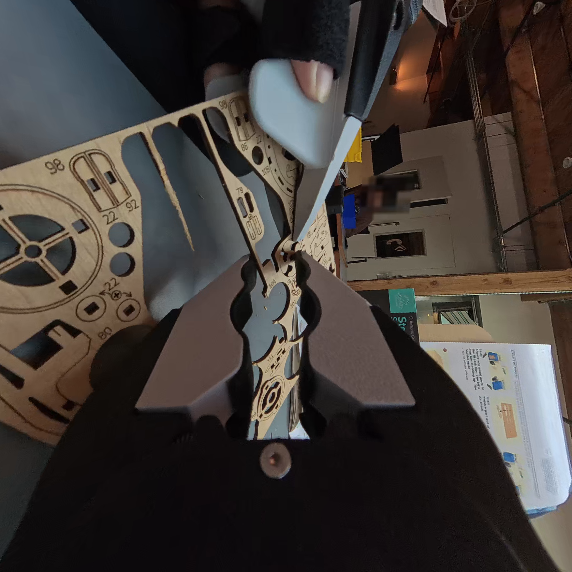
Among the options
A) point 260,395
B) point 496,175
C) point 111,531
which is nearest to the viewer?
point 111,531

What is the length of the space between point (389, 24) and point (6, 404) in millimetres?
175

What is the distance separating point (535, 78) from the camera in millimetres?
3774

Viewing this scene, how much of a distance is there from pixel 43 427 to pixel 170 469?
49mm

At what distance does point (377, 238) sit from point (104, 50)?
5.039 metres

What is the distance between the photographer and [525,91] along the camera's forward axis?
380.0 cm

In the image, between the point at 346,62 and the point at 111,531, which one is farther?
the point at 346,62

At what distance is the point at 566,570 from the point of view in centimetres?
318.2

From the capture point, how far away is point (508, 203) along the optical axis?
4203 mm

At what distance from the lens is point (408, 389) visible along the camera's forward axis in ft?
0.226

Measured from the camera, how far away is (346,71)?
4.34 inches

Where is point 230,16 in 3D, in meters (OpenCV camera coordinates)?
(-0.023, -0.111, 0.103)

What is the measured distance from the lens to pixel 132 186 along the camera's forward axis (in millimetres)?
90

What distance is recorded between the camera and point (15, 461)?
0.218 ft

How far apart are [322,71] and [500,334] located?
179.88 inches

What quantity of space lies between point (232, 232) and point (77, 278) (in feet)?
0.393

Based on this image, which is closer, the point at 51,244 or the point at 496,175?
the point at 51,244

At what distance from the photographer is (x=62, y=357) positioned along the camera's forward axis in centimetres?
7.5

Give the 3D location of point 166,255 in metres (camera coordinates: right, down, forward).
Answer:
(-0.057, -0.015, 0.122)

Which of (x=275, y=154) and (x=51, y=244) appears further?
(x=275, y=154)

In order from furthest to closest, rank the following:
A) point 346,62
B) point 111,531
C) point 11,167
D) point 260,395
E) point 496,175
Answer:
point 496,175
point 260,395
point 346,62
point 11,167
point 111,531

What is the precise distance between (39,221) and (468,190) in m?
5.608

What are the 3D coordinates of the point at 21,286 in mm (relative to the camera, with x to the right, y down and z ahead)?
(-69, 0, 66)
